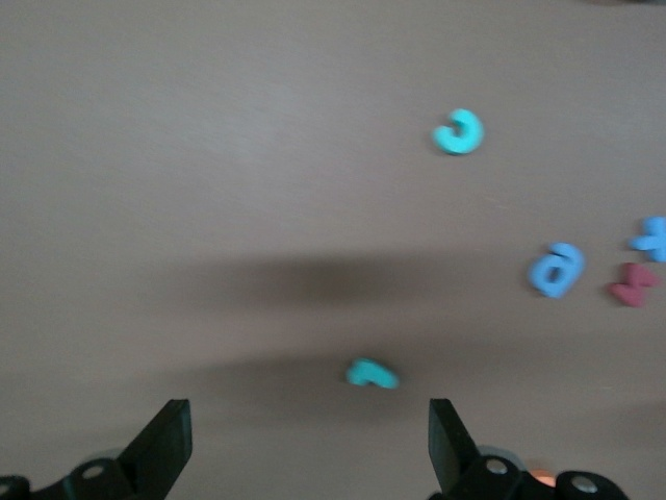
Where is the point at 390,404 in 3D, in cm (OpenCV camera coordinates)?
(3.5, 9.8, 26.2)

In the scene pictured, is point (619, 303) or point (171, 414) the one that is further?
point (619, 303)

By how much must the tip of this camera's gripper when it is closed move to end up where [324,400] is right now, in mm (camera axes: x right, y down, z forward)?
(3, 31, 92)

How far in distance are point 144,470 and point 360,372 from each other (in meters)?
0.152

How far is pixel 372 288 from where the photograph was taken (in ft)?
0.821

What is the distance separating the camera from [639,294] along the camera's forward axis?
26.4cm

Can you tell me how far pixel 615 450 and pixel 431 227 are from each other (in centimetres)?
21.2

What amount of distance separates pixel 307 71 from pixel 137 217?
0.421 ft

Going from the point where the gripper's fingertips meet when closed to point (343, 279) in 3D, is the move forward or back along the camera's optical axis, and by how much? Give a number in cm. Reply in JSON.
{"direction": "forward", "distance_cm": 8.3}

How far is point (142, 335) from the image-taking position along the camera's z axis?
24.0cm

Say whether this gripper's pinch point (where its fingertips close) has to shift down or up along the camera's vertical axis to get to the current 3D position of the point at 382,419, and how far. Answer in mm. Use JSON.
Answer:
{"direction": "down", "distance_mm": 45}

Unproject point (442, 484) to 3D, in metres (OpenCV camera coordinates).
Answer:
(0.034, 0.073, 0.127)

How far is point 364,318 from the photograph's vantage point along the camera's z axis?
0.252 meters

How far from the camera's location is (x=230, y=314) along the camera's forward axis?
9.59 inches

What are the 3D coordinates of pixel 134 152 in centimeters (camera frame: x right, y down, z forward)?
(-11.4, -5.7, 22.6)

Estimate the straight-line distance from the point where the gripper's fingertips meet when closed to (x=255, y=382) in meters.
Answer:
0.097

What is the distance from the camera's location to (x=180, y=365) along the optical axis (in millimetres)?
244

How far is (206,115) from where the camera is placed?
0.227m

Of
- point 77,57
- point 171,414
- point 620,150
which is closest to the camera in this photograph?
point 171,414

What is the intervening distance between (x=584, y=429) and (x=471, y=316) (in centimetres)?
12.1

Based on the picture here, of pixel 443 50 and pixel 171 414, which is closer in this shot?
pixel 171 414

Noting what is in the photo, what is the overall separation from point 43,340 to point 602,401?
0.363 metres

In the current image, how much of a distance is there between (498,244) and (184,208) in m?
0.193

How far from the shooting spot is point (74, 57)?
0.710 ft

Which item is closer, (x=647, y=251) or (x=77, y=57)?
(x=77, y=57)

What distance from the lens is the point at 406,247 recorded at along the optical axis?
249 mm

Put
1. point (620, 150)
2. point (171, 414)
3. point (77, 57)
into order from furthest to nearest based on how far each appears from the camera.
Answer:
point (620, 150) → point (77, 57) → point (171, 414)
